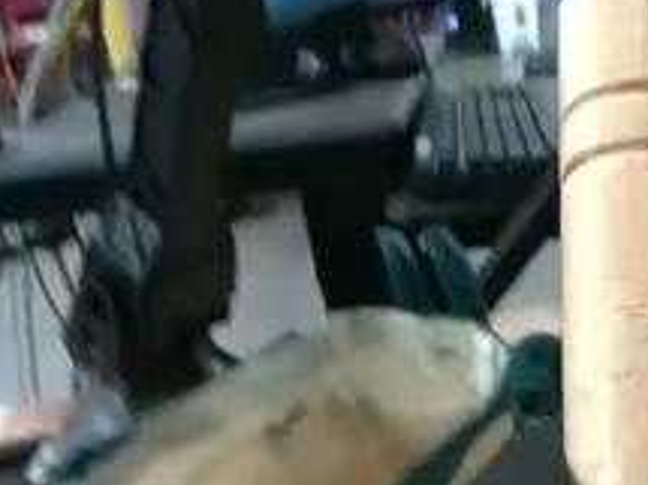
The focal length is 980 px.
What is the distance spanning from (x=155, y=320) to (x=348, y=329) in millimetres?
161

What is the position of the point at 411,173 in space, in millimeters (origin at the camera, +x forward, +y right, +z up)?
(1017, 93, 71)

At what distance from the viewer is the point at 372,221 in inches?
40.53

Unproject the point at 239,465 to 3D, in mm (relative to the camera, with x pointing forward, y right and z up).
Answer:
(352, -28, -78)

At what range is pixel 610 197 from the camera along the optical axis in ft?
0.315

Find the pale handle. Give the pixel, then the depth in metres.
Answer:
[646,284], 0.090 metres

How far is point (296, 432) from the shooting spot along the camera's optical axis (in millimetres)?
373

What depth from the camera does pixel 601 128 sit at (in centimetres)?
10.0

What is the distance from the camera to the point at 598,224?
9.6cm

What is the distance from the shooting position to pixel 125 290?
0.556 metres

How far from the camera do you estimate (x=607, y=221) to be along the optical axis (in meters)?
0.095

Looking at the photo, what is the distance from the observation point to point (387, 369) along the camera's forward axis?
0.408 meters

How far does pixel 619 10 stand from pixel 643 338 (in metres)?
0.038

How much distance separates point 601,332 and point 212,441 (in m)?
0.284
